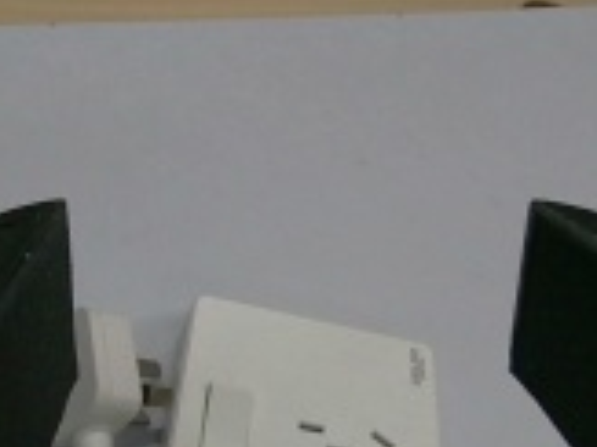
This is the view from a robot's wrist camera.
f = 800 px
Of point 397,243 and point 272,320, the one farther from the camera is point 397,243.
Of point 71,170 and point 181,408, the one farther from the camera is point 71,170.
Of point 554,390 and point 430,331, the one farther from the camera is point 430,331.
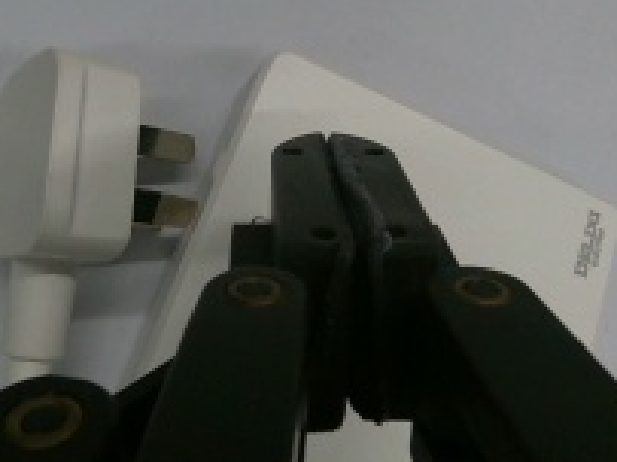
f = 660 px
Of point 281,44 and point 600,41, the one farther from the camera is point 600,41.
Of point 235,86 and point 430,253, the one farther from the camera is point 235,86.
Of point 4,427 and point 487,98, the one farther from the camera is point 487,98.
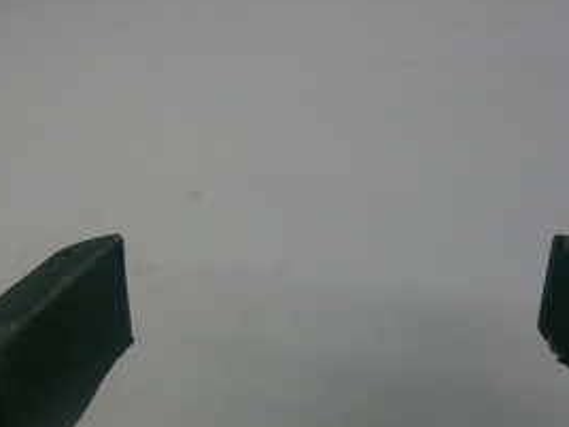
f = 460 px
Of point 124,20 and point 213,300, the one farther from the camera is point 124,20.
Of point 260,111 and point 527,188, the one farther from the camera is point 260,111.
Of point 444,245 and point 177,37, the one farther from the camera is point 177,37.
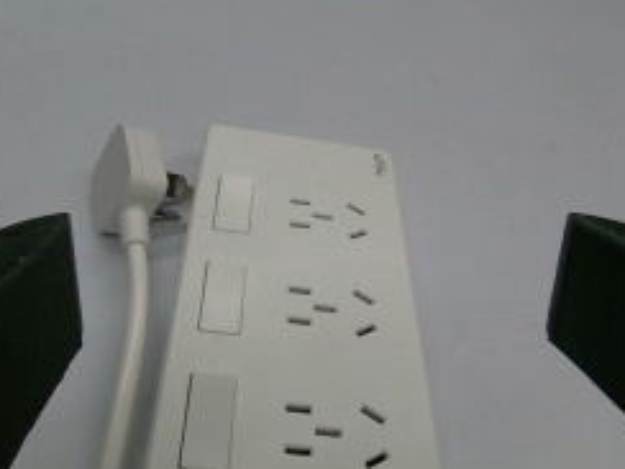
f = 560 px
Of point 382,313 and point 341,126, the one farther from the camera is point 341,126.
Of point 526,255 and point 380,211, the one farther from the camera is point 526,255.
Of point 96,239 and point 464,165, the one farther from the camera is point 464,165.
